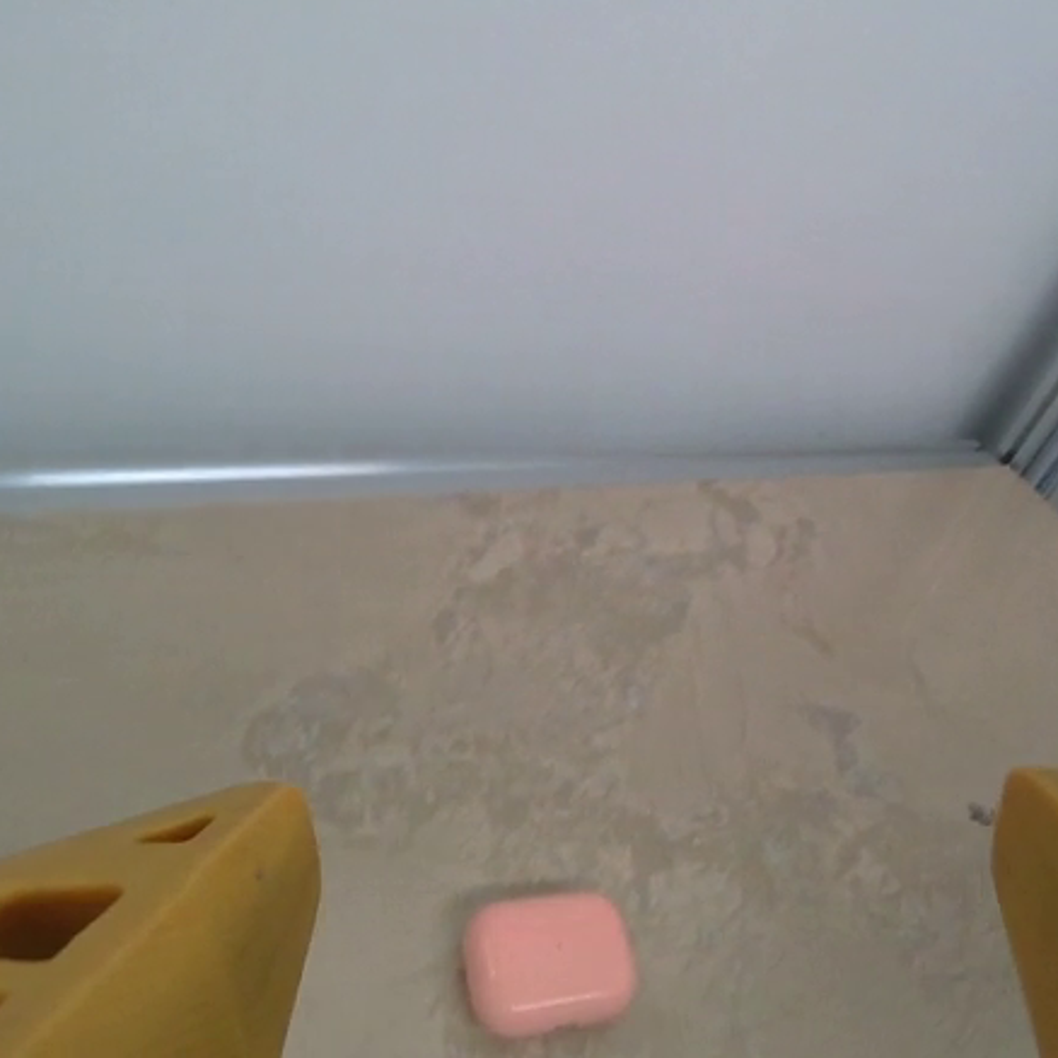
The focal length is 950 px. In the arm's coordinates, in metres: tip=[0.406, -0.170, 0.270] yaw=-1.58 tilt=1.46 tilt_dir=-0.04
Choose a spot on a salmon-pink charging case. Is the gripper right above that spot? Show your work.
Salmon-pink charging case: pixel (549, 960)
Spot straight below the gripper: below the image
Gap right in the image ~ 0.044 m
Gap up in the image ~ 0.124 m
Image right, in the arm's axes = (cos(yaw), sin(yaw)) = (cos(-1.58), sin(-1.58)) = (-0.009, -1.000)
Image up, in the arm's axes = (-sin(yaw), cos(yaw)) = (1.000, -0.009)
Move = gap right * image right + gap up * image up = 0.044 * (-0.009, -1.000) + 0.124 * (1.000, -0.009) = (0.124, -0.045) m
New position = tip + move = (0.406, -0.170) + (0.124, -0.045) = (0.530, -0.215) m
Length of the move = sqrt(0.124**2 + (-0.045)**2) = 0.132 m
Lined up (within 0.02 m)? 0.132 >= 0.02, so no
